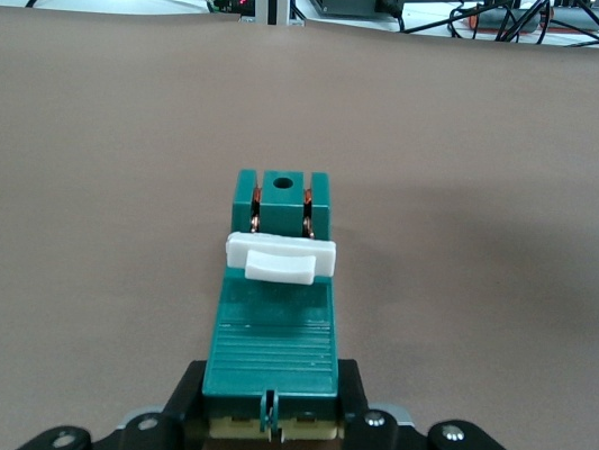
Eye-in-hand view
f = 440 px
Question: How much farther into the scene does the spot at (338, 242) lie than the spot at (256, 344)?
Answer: About 9 cm.

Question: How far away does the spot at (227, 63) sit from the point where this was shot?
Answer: About 42 cm.

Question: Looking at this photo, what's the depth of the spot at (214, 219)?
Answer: About 24 cm.

